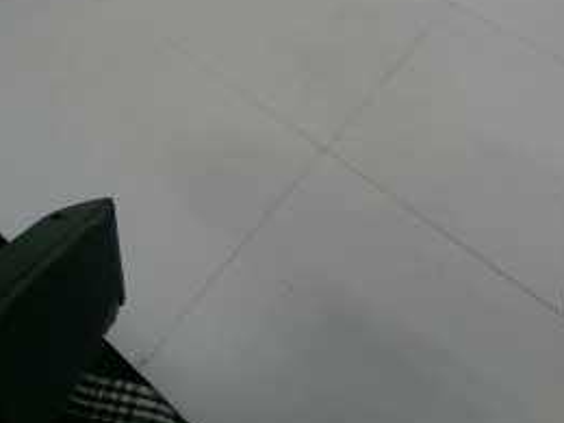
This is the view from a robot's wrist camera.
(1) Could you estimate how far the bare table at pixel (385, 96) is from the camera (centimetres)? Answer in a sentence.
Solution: The distance between the camera and the bare table at pixel (385, 96) comes out to 19.7 centimeters.
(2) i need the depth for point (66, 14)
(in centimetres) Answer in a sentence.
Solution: The depth of point (66, 14) is 23.1 centimeters.
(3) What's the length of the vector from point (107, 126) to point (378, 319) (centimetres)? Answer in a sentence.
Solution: In the real scene, point (107, 126) and point (378, 319) are separated by 14.0 centimeters, point to point.
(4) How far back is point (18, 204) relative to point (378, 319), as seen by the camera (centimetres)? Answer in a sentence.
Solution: Along the optical axis, point (18, 204) is offset behind point (378, 319) by 3.1 centimeters.
